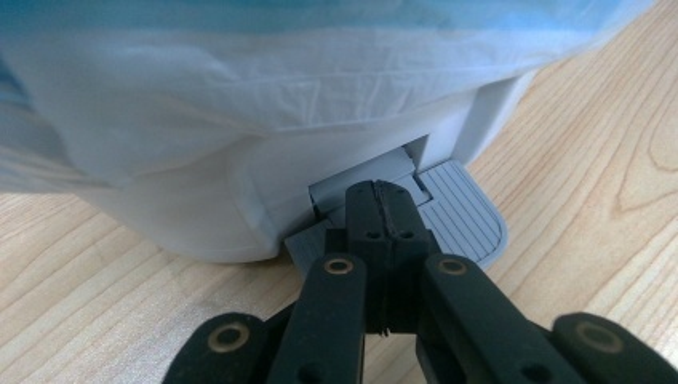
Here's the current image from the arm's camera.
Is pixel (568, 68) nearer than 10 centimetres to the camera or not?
no
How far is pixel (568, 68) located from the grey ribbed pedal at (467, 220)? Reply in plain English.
As the crow flies, pixel (568, 68) to the grey ribbed pedal at (467, 220) is 11.5 centimetres.
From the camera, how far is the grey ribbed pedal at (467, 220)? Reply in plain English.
By my estimate, the grey ribbed pedal at (467, 220) is 11.3 centimetres from the camera.
